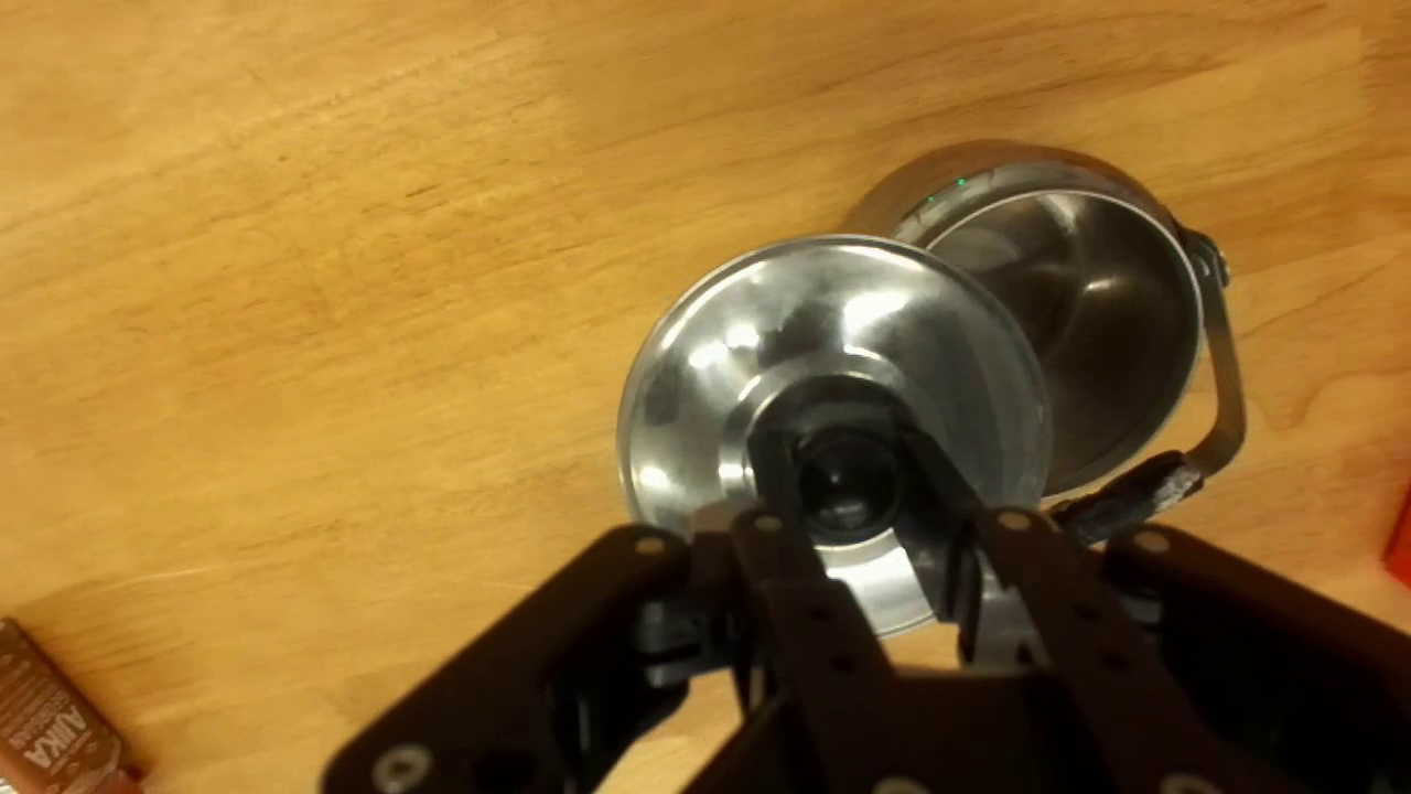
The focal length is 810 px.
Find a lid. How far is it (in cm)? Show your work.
Pixel: (840, 304)
Endpoints: (624, 395), (1036, 362)
Span in pixels = sqrt((1036 - 624)^2 + (395 - 362)^2) = 413 px
Real span: about 9.1 cm
Distance = focal length * real span / span in pixels = 810 * 9.1 / 413 = 17.8 cm
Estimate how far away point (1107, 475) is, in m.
0.274
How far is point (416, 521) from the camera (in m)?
0.342
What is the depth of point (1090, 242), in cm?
27.2
